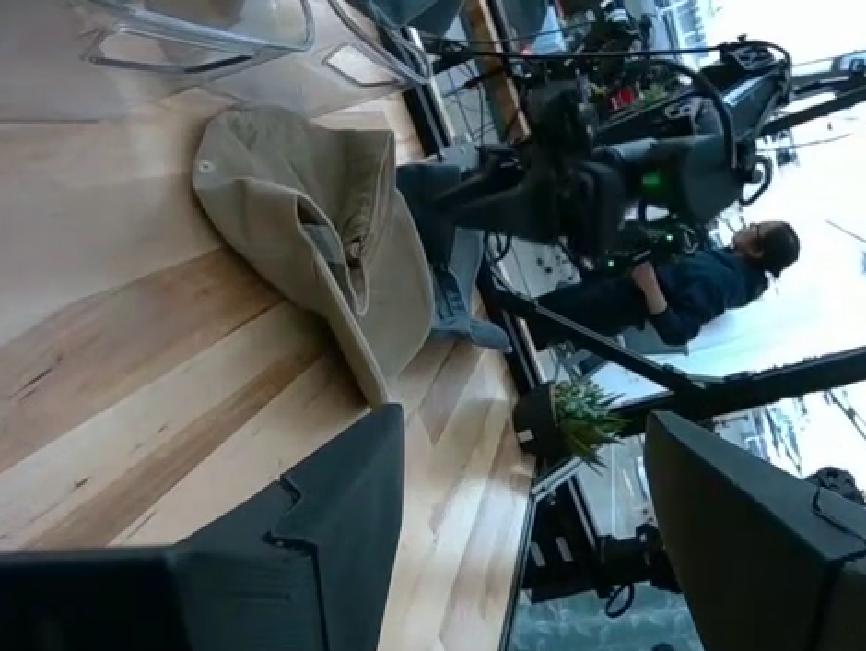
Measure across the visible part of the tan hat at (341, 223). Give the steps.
Physical size ≈ 21.4 cm
Edge pixels: (238, 107), (430, 324)
Apparent size = √((430 - 238)² + (324 - 107)²) = 290 px
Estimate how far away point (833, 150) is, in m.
4.288
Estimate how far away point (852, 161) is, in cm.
423.6
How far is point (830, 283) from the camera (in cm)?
436.8
